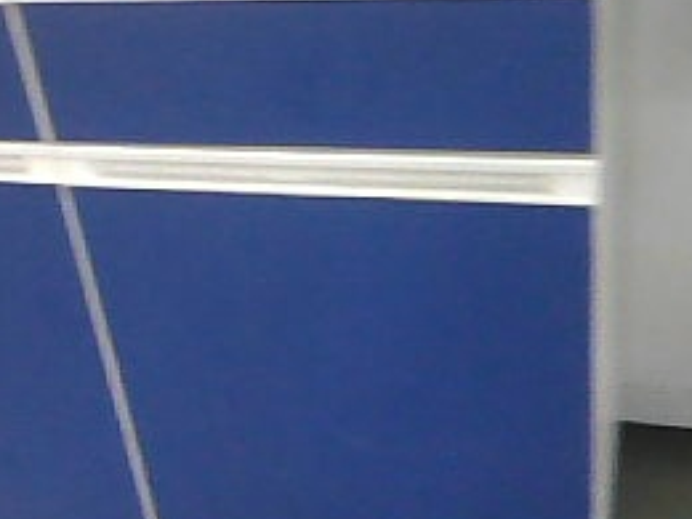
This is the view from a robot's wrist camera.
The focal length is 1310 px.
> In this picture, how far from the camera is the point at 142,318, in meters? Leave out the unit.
1.036
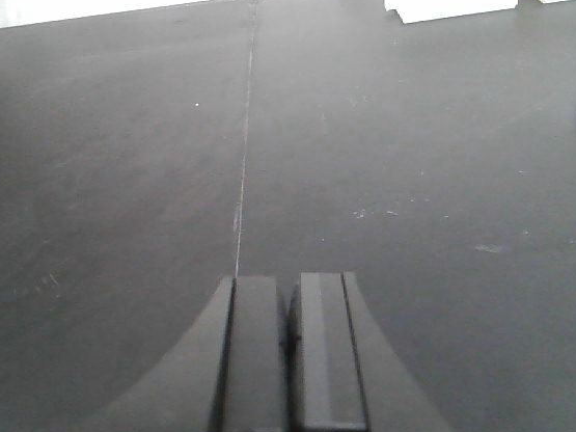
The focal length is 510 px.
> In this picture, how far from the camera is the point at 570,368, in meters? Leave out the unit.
0.236
